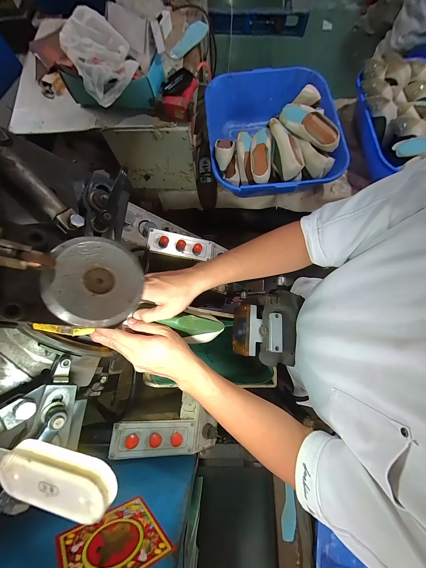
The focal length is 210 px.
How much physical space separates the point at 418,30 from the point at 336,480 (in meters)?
2.92

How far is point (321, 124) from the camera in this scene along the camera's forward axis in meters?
0.68

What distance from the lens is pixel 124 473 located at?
527 millimetres

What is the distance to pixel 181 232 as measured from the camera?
104.8 cm

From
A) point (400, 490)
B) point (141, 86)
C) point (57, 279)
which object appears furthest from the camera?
point (141, 86)

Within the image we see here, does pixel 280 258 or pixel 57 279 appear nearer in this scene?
pixel 57 279

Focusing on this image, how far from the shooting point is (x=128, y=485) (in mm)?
494

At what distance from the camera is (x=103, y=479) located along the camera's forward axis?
12.6 centimetres

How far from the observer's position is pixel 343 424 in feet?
0.95

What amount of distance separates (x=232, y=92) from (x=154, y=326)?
1.07 metres

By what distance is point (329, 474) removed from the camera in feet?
0.88

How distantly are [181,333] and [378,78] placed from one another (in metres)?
1.21

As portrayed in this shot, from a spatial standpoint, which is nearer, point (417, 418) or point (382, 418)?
point (417, 418)

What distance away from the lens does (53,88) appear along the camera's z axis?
0.73 m

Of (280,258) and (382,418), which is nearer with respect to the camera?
(382,418)

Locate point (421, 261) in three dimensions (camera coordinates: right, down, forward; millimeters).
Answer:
(220, -24, 219)

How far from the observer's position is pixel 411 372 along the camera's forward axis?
0.22 metres

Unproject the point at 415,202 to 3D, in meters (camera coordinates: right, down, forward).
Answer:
(0.232, -0.093, 0.237)

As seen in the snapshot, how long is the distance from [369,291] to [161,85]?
0.84 m

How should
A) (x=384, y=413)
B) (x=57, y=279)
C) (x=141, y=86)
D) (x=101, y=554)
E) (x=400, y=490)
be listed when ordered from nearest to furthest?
(x=57, y=279)
(x=400, y=490)
(x=384, y=413)
(x=101, y=554)
(x=141, y=86)

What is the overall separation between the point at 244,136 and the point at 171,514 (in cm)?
112.8

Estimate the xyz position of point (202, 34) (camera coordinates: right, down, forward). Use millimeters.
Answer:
(-40, -980, 814)

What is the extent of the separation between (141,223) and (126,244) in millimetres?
132
